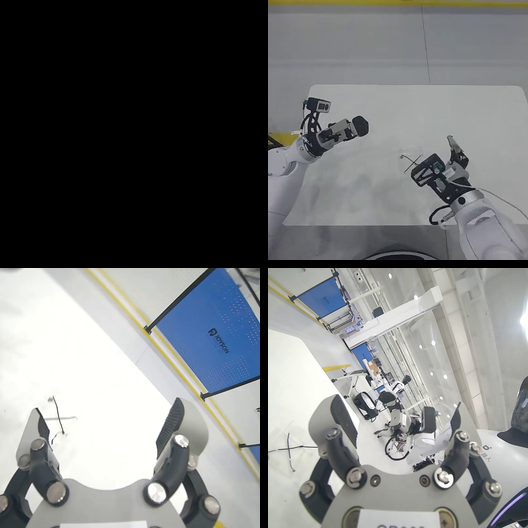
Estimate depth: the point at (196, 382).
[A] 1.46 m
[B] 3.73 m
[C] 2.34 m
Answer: C
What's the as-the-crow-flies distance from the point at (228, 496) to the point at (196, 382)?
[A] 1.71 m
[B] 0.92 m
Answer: A
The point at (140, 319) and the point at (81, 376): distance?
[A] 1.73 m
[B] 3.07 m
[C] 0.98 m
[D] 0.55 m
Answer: A
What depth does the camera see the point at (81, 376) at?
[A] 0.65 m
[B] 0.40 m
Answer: B
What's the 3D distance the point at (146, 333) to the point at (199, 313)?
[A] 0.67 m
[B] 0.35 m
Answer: A
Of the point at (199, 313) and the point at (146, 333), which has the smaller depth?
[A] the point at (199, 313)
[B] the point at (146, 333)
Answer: A
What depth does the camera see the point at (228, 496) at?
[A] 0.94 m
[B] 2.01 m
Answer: B
